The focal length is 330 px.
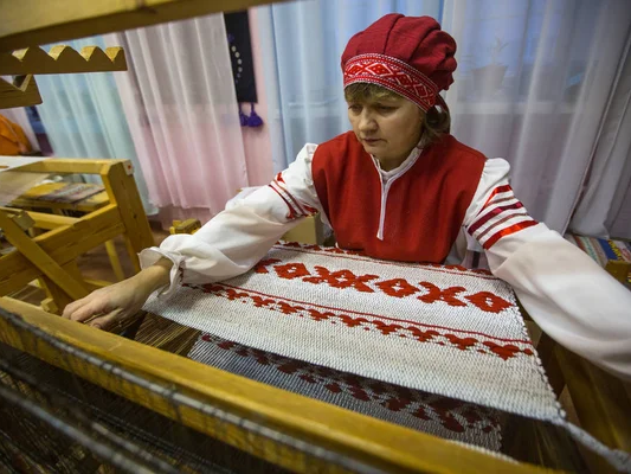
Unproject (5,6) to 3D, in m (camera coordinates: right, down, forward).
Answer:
(-0.32, -0.24, 0.34)

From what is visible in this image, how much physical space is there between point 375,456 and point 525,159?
1733 mm

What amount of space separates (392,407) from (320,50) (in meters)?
1.68

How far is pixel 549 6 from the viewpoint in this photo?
1358mm

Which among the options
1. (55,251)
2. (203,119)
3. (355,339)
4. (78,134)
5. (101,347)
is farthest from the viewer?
(78,134)

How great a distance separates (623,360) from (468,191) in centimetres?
49

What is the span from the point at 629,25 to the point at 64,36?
1.88 meters

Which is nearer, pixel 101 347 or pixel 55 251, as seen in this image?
pixel 101 347

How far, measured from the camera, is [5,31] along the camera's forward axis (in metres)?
0.34

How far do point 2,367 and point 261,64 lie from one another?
196cm

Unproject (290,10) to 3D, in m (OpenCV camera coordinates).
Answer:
(-0.13, -1.14, 1.68)

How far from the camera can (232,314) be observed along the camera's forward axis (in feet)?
2.50

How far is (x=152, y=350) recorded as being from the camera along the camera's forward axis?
50 cm

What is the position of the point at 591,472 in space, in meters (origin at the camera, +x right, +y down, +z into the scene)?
(0.38, 0.32, 0.46)

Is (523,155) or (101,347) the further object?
(523,155)

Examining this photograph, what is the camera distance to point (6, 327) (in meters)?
0.57

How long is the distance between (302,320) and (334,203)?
1.57 feet

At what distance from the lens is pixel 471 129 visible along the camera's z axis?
5.50 ft

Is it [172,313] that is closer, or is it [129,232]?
[172,313]

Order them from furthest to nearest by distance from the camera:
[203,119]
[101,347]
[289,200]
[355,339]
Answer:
[203,119], [289,200], [355,339], [101,347]

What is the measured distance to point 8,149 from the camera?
8.86 ft

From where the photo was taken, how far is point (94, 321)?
711mm

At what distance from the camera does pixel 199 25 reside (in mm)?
1888
